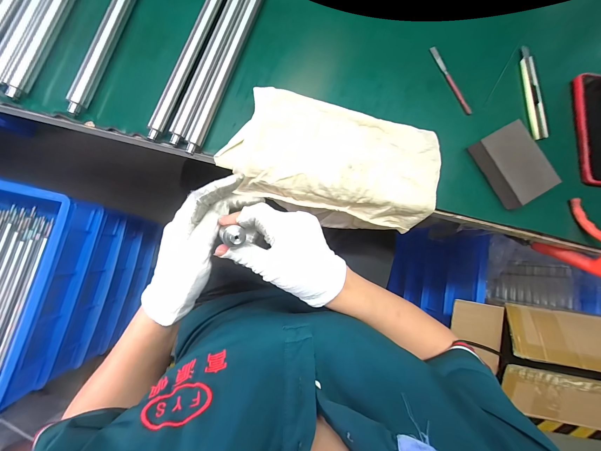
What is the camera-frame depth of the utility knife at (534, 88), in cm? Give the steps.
Edges: (523, 46), (540, 140)
True size parallel to the image plane ≈ 13.0 cm
Apparent size = √((540 - 523)² + (140 - 46)²) = 96 px
Focal length ≈ 260 px
Distance from the camera = focal length × true size / apparent size = 260 × 13.0 / 96 = 35.2 cm
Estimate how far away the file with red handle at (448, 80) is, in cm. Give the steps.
Edges: (431, 47), (469, 115)
True size parallel to the image plane ≈ 10.6 cm
Apparent size = √((469 - 431)² + (115 - 47)²) = 78 px
Distance from the camera = focal length × true size / apparent size = 260 × 10.6 / 78 = 35.3 cm
